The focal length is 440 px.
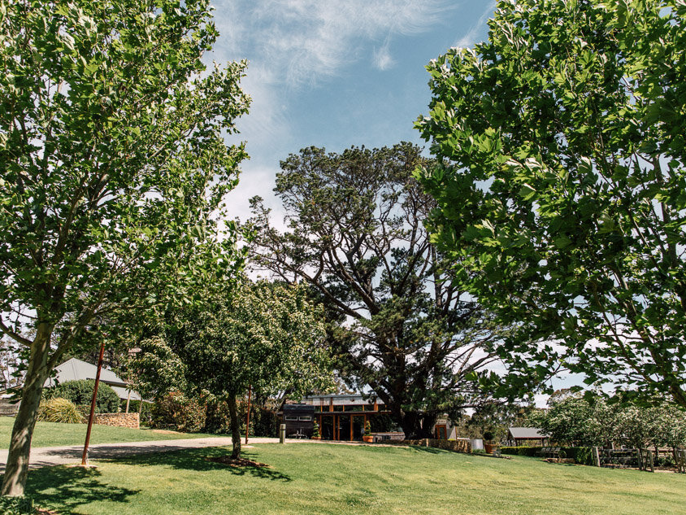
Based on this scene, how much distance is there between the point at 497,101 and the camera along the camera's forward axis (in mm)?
5242

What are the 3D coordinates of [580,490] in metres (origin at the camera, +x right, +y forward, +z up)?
(8.60, 15.90, -8.44)

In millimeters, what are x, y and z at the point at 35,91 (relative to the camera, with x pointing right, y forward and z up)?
(-5279, 7672, 2846)

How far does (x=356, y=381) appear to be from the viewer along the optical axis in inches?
1047

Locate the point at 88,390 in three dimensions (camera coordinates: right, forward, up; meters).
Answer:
(-17.42, 30.51, -9.06)

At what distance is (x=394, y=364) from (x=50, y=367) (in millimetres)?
21764

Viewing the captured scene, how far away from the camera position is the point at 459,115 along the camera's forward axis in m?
5.73

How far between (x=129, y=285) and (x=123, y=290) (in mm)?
255

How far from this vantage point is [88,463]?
12.2 meters

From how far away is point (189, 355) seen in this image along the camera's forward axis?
45.8ft

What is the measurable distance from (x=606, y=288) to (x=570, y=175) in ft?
4.52

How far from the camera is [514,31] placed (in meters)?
5.34

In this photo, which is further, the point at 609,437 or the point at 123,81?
the point at 609,437

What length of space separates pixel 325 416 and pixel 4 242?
34558 millimetres

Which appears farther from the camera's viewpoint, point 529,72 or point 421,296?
point 421,296

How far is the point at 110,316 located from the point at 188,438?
15.2m

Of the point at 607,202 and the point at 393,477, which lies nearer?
the point at 607,202

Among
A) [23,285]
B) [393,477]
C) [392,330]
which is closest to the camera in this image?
[23,285]

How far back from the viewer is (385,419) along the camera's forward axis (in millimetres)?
39359

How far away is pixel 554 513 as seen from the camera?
11343mm

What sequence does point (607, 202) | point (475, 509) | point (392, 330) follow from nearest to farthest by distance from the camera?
point (607, 202) < point (475, 509) < point (392, 330)

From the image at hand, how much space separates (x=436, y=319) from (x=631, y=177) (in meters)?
23.8

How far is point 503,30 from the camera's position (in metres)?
5.35
